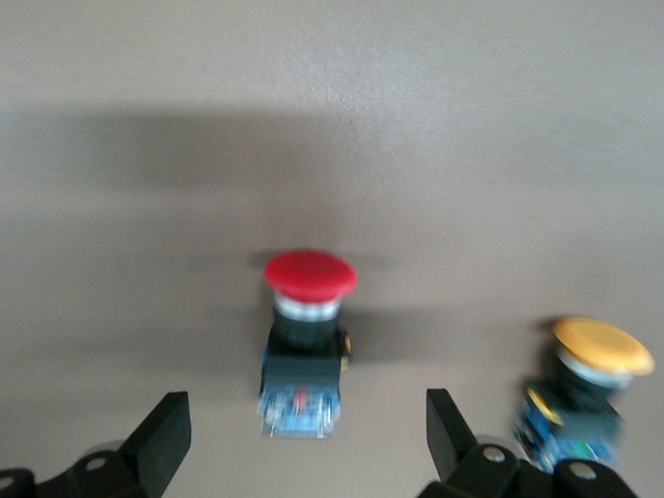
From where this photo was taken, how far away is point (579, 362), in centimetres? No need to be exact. approximately 18 centimetres
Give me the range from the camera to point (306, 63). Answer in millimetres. approximately 156 millimetres
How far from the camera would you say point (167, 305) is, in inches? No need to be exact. approximately 7 inches
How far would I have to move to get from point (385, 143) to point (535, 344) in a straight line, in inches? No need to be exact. approximately 5 inches
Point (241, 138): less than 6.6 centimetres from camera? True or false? false
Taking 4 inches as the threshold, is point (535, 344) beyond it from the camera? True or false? true
